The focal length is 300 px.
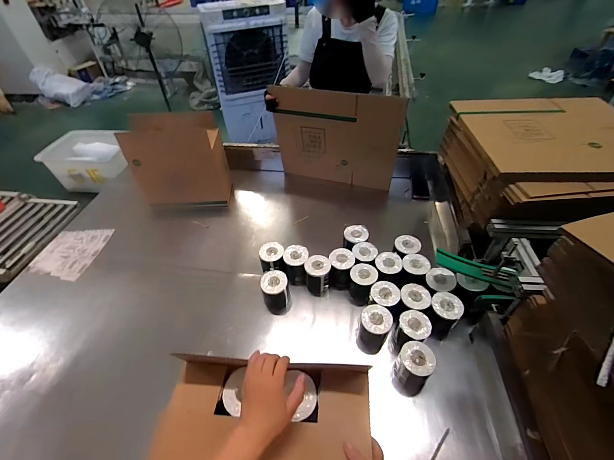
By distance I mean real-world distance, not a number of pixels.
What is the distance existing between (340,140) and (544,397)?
106.2cm

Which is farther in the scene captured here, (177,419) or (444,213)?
(444,213)

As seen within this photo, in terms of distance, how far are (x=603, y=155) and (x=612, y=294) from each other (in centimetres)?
58.6

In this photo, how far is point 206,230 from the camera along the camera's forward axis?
1.386 m

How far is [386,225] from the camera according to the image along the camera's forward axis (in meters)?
1.495

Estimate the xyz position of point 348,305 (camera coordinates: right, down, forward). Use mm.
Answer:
(154, 279, 1123)

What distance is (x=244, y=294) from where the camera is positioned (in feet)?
3.656

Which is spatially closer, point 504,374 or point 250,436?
point 250,436

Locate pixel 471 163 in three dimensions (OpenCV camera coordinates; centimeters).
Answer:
(57.7, -23.5, 106.3)

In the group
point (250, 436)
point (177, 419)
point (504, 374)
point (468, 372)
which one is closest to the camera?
point (250, 436)

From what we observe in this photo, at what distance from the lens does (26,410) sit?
887 mm

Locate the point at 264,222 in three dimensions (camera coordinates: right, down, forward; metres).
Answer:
(-0.199, -0.039, 1.380)

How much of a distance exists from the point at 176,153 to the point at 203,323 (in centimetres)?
74.3

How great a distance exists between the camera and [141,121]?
122.0 centimetres

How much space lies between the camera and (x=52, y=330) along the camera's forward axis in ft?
3.483

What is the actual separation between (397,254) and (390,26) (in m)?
0.856

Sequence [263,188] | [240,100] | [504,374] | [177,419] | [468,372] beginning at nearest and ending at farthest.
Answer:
[177,419], [504,374], [468,372], [263,188], [240,100]

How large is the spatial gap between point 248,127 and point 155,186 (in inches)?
56.62

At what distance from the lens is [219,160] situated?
1323mm

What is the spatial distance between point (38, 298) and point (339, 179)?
53.37 inches

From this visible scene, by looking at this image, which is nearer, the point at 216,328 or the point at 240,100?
the point at 216,328

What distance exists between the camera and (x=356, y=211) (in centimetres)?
144.2

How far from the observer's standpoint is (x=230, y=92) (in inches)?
96.21
